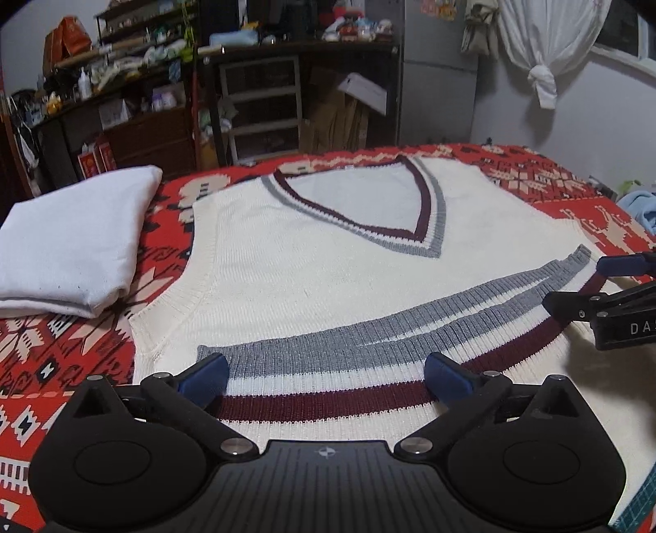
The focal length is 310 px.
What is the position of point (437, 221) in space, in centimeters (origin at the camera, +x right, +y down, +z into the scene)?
(9.8, -5.7, 25.6)

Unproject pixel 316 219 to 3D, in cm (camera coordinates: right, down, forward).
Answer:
(-1.0, -5.6, 25.6)

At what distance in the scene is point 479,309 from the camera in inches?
6.81

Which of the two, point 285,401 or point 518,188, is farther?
point 518,188

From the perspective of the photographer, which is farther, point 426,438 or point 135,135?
point 135,135

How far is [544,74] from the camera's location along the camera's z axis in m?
0.833

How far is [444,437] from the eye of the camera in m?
0.063

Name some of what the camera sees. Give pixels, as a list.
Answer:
- red patterned blanket (62, 349)

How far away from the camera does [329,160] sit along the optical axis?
15.71 inches

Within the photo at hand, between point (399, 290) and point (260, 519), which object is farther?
point (399, 290)

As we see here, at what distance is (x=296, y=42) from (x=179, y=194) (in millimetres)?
1257

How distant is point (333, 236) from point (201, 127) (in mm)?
1440

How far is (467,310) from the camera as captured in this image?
0.569 ft

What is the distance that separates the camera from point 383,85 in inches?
53.13

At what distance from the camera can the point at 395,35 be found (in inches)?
44.33

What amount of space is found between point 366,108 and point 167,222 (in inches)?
58.32

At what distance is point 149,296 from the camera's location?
0.680ft

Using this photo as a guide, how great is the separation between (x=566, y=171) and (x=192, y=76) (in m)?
1.526
